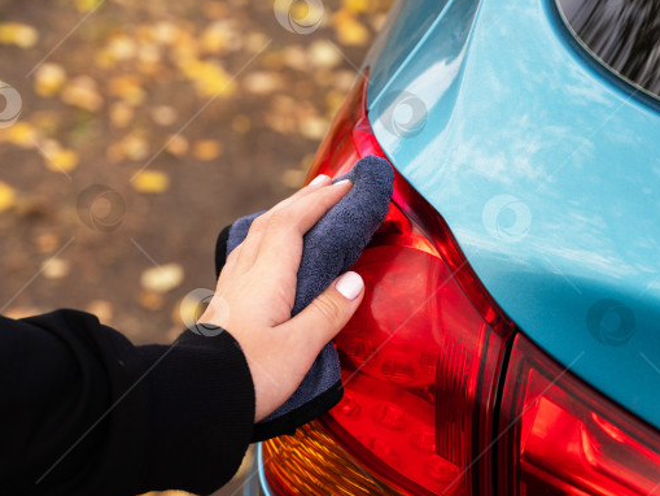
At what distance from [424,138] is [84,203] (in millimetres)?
2552

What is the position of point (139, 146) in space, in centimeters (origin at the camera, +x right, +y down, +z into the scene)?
(-84, -45, 363)

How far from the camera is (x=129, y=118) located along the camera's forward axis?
3713 mm

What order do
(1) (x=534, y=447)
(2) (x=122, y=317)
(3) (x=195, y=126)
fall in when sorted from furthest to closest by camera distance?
(3) (x=195, y=126), (2) (x=122, y=317), (1) (x=534, y=447)

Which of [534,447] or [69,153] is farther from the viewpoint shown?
[69,153]

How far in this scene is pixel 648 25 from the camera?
1119mm

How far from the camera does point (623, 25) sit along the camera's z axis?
1129 mm

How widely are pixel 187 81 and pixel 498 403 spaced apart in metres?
3.14

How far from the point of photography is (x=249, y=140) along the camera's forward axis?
371cm

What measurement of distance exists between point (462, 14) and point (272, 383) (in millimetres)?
630

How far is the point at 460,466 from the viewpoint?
42.5 inches

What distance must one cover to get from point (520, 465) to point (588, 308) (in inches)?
8.5

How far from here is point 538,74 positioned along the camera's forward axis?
1123 mm

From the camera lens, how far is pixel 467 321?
1.05m

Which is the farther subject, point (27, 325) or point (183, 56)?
point (183, 56)

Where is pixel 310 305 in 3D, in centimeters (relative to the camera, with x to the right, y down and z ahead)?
(-3, 8, 117)

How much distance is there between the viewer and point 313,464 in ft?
4.05

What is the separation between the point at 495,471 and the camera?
3.44ft

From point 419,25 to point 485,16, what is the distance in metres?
0.25

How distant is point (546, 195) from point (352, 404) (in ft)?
1.29

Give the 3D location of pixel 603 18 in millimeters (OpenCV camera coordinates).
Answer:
(369, -309, 1146)

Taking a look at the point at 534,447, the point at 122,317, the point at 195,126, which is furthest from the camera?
the point at 195,126

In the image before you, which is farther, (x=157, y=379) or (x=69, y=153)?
(x=69, y=153)
